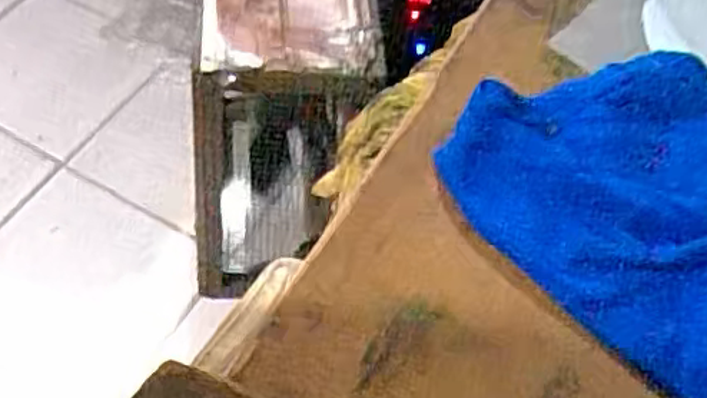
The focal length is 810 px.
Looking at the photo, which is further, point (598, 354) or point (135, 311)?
point (135, 311)

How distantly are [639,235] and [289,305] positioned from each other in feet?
0.82

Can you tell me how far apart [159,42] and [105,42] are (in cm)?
12.3

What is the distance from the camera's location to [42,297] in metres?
1.52

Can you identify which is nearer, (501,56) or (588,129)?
(588,129)

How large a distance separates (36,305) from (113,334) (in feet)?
0.57

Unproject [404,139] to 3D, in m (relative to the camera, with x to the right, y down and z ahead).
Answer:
(0.039, -0.049, 0.690)

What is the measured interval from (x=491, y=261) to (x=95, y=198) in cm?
111.4

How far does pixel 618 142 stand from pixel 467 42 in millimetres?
168

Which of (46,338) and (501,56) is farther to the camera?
(46,338)

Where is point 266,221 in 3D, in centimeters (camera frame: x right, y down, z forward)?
(-16.4, 4.1, 151.6)

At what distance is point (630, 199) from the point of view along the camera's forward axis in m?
0.62

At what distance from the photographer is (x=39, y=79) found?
1.68 meters

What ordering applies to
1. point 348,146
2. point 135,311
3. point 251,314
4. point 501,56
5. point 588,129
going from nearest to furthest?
point 251,314 → point 588,129 → point 501,56 → point 348,146 → point 135,311

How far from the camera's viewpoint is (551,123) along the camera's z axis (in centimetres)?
65.4

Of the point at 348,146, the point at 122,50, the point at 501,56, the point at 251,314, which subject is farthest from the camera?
the point at 122,50

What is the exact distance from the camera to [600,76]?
69.0cm

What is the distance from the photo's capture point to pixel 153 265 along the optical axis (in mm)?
1511

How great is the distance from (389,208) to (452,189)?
4.9 cm

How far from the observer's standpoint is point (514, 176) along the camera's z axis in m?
0.64

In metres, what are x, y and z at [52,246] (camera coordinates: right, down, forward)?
(-0.593, 0.094, 1.534)

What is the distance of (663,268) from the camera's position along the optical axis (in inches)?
24.03

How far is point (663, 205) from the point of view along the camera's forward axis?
2.049 ft
